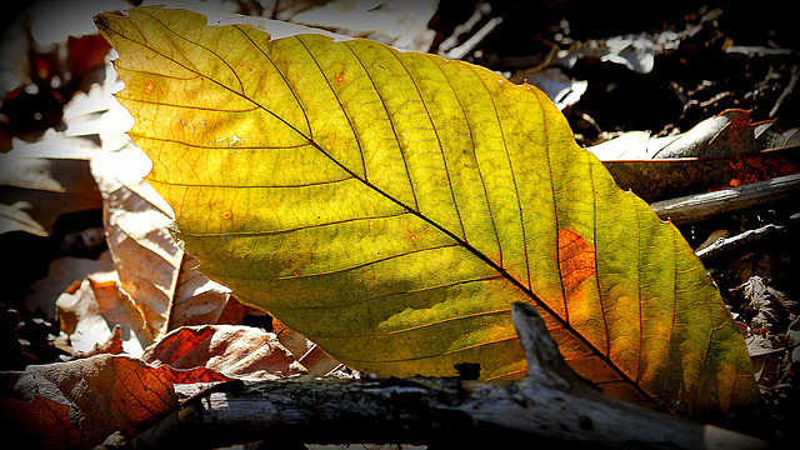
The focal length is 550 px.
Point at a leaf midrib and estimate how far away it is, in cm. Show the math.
Pixel: (389, 198)
Edges: (145, 14), (651, 400)
Span in the image = sqrt((651 - 145)^2 + (400 - 14)^2) = 636 px
Actual span: about 8.2 cm
Distance from the camera = focal length * actual span / span in the image = 550 * 8.2 / 636 = 7.1 cm
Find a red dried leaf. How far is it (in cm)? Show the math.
Pixel: (226, 351)
Edges: (145, 351), (304, 369)
Span in the image = sqrt((304 - 145)^2 + (369 - 351)^2) = 160 px
Actual span: about 3.0 cm
Distance from the camera = focal length * actual span / span in the image = 550 * 3.0 / 160 = 10.3 cm
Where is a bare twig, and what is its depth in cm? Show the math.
Pixel: (739, 241)
Edges: (698, 255), (784, 226)
Span in the image = sqrt((784 - 698)^2 + (255 - 226)^2) = 91 px
Actual span: about 1.5 cm
Distance from the camera = focal length * actual span / span in the image = 550 * 1.5 / 91 = 9.1 cm
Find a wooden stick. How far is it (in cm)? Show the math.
Pixel: (726, 200)
Edges: (655, 213), (799, 185)
Span in the image = sqrt((799 - 655)^2 + (213 - 185)^2) = 147 px
Actual span: about 2.6 cm
Distance from the camera = focal length * actual span / span in the image = 550 * 2.6 / 147 = 9.7 cm
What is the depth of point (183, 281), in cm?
12.0
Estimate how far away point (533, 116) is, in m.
0.070
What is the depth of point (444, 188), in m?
0.071
